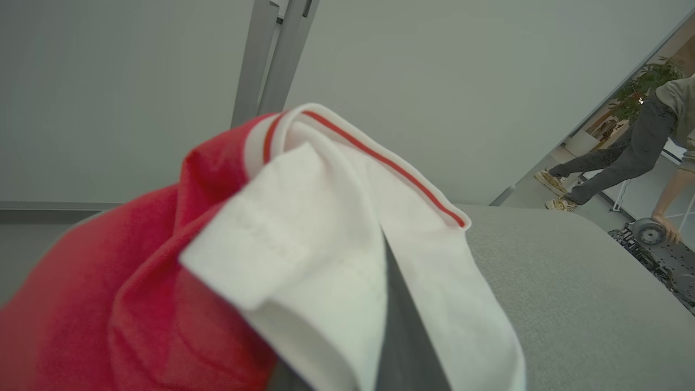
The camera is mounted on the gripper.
camera range to the surface at column 557, row 332 (meters): 0.270
the surface at column 557, row 332 to the seat at column 570, row 282 straight line (meters): 0.138
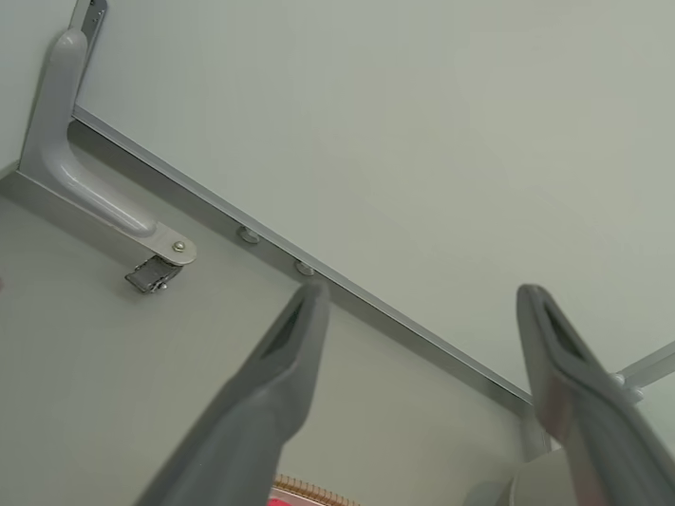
camera range to the surface at column 491, row 440 (meters): 0.816
the surface at column 491, row 440 to the surface at column 149, row 283 straight line (meters): 0.642
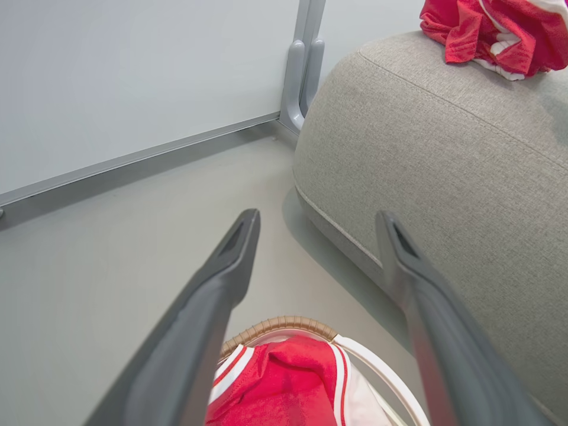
camera range to the grey metal post at column 303, row 65 (meters): 0.626
the grey metal post at column 303, row 65 to the white wall panel at column 78, row 76 straight line (meters): 0.425
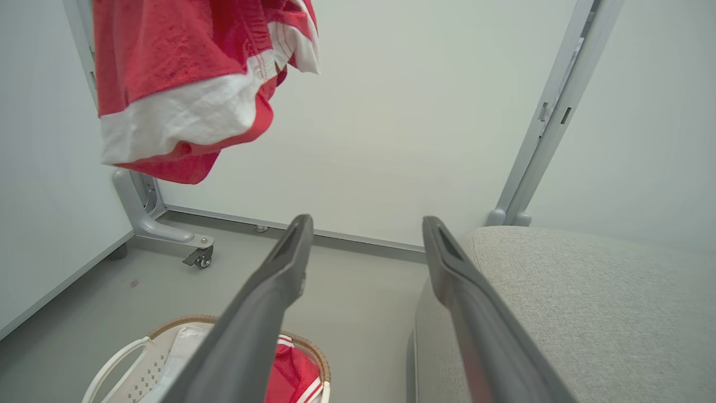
camera range to the oval cream basket at column 133, row 377 (meters): 0.385
the surface at column 441, row 259 to the oval cream basket at column 133, row 377 straight line (meters): 0.525
